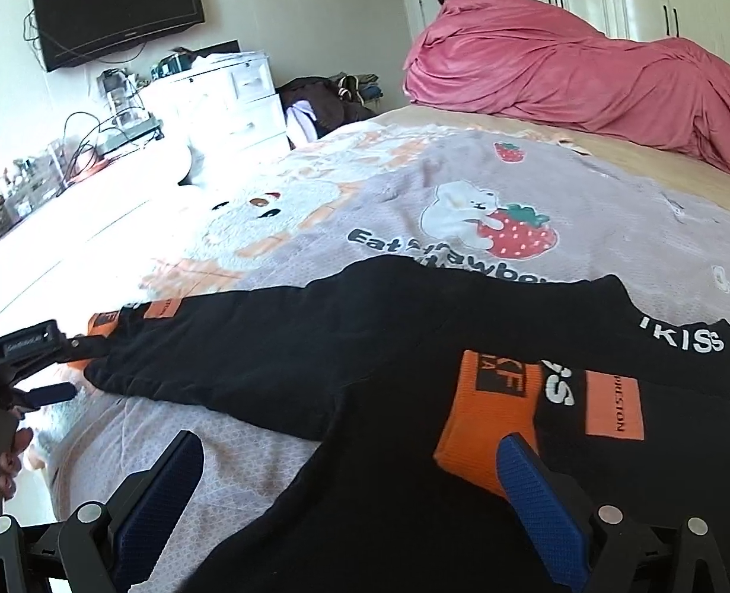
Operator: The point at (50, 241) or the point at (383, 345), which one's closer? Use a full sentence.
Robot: In this photo, of the point at (383, 345) and the point at (50, 241), the one closer to the camera is the point at (383, 345).
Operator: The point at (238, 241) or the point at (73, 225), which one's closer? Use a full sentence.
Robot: In this photo, of the point at (73, 225) and the point at (238, 241), the one closer to the camera is the point at (238, 241).
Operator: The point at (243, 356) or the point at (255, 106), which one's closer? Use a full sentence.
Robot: In this photo, of the point at (255, 106) and the point at (243, 356), the one closer to the camera is the point at (243, 356).
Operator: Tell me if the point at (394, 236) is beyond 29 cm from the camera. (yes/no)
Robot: yes
